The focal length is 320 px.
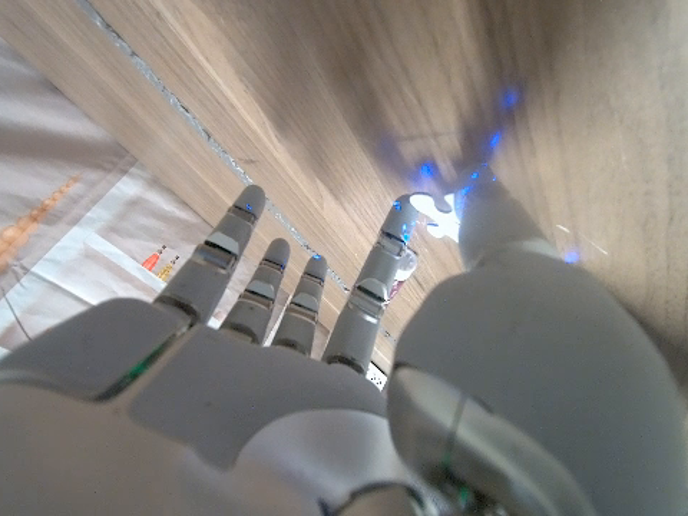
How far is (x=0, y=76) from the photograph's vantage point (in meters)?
0.350

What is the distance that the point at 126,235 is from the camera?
44.0 cm

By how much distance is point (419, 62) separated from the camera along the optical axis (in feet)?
0.388

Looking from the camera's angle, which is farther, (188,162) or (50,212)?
(50,212)

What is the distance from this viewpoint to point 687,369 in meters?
0.172

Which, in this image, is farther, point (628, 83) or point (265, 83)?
point (265, 83)

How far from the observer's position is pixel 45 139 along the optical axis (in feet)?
1.229

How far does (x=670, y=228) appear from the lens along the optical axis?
11.8 centimetres

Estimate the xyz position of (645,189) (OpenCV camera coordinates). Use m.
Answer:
(0.100, -0.021, 0.112)

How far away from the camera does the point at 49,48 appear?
290 millimetres

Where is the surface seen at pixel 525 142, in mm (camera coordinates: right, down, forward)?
(65, -39, 121)

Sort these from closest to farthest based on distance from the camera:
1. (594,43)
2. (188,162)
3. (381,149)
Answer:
(594,43)
(381,149)
(188,162)

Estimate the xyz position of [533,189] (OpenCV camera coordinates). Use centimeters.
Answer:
(7.7, -2.5, 13.5)

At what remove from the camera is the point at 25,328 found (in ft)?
1.228

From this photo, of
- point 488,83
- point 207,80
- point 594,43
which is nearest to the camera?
point 594,43

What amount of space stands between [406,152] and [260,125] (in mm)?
102

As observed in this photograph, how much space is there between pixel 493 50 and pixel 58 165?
49.0 cm

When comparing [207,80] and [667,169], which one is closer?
[667,169]

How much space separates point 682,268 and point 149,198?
53.3 centimetres

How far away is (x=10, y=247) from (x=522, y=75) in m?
0.518

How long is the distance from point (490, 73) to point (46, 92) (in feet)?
1.648

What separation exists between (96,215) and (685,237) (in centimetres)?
54.0

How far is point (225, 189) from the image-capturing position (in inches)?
13.42
